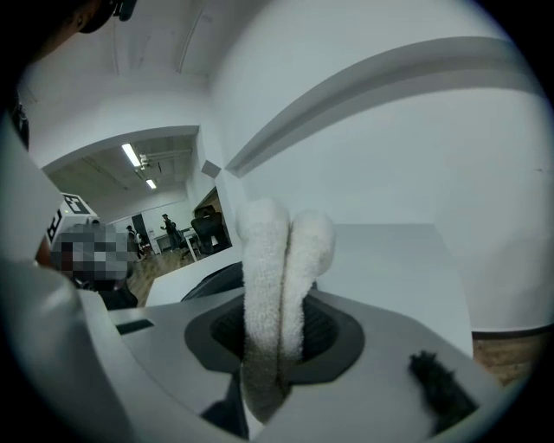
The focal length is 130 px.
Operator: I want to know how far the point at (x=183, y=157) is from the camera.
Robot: It's about 125 inches away.
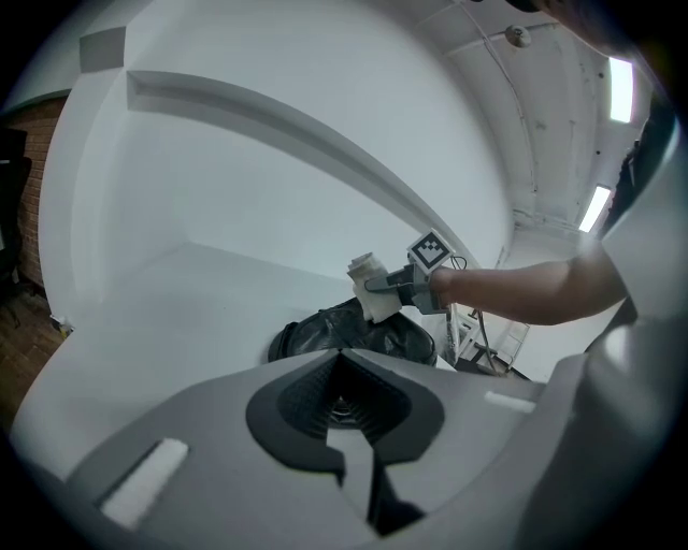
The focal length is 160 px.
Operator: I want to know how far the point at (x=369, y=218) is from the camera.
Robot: It's about 41 inches away.
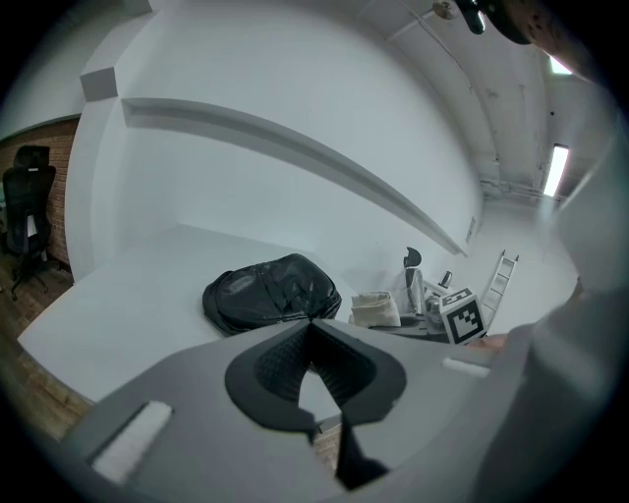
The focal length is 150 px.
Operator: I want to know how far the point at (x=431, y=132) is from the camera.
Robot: It's about 44 inches away.
